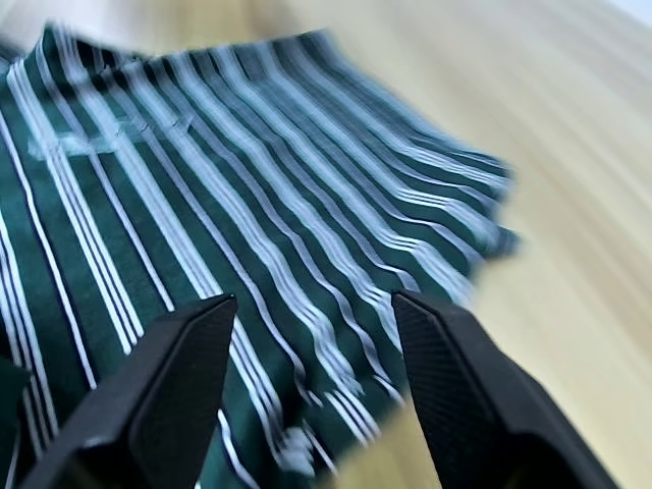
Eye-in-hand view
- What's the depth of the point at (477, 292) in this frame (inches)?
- 7.1 inches from the camera.
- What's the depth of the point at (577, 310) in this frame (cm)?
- 18.5 centimetres or so.
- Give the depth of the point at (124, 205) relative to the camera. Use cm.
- I'd say 19.0 centimetres.
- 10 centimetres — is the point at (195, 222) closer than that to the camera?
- No
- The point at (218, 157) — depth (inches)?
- Roughly 8.8 inches from the viewpoint.
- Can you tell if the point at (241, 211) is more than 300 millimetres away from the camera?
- No
